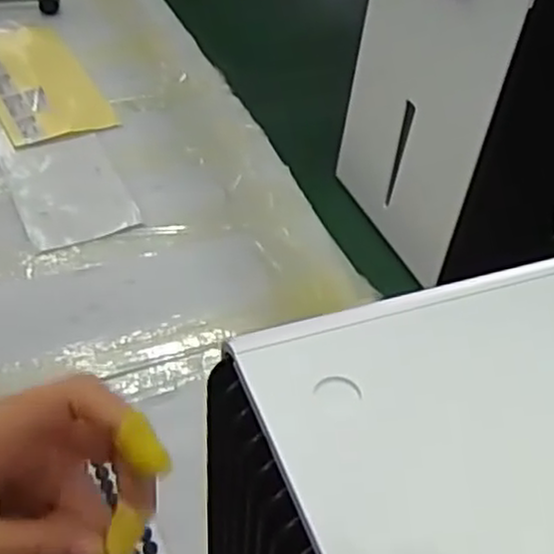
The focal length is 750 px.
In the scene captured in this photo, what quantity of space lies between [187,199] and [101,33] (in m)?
0.440

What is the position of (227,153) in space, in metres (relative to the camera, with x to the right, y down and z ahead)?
(-0.054, -0.135, 0.817)

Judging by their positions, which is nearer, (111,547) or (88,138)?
(111,547)

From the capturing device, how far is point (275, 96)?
99.2 centimetres

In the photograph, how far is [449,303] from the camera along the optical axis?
0.599 feet

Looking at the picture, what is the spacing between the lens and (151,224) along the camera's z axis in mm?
735

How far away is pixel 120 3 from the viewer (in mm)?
1133

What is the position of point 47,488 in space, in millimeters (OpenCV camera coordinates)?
(-89, 82, 294)

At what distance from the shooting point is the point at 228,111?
34.56 inches

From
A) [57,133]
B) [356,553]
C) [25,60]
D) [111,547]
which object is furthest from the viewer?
[25,60]

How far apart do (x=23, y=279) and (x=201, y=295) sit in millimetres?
160

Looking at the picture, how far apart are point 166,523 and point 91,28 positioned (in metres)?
0.792

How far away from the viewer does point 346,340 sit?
0.171 metres

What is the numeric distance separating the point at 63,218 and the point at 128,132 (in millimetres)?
166

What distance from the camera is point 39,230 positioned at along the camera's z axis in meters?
0.719

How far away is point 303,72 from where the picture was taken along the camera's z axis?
995mm

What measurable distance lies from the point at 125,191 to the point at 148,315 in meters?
0.173

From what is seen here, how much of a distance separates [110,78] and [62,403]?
0.747 meters

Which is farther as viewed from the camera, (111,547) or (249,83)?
(249,83)

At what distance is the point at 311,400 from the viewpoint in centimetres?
16.1

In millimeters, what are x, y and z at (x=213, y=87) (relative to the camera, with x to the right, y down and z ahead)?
(-78, -233, 915)

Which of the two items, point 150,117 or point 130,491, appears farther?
point 150,117

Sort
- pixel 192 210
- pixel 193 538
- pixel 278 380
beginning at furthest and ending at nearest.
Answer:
pixel 192 210, pixel 193 538, pixel 278 380
